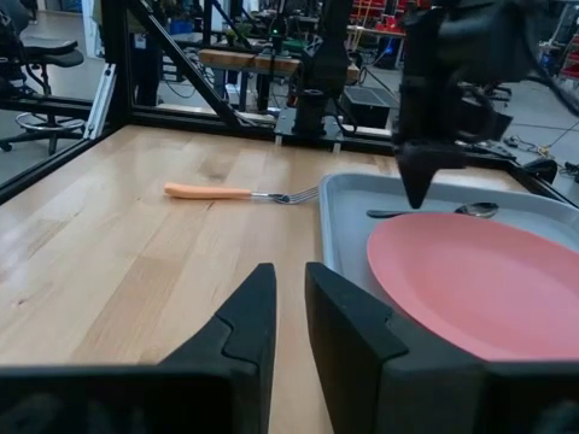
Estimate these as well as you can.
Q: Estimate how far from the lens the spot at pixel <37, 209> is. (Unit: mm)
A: about 398mm
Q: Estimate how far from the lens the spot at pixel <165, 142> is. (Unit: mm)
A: about 641mm
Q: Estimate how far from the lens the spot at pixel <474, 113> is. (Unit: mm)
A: about 415mm
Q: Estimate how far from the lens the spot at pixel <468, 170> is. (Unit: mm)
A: about 727mm
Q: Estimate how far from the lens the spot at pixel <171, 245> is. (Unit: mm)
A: about 378mm
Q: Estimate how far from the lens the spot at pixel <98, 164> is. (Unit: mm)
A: about 525mm
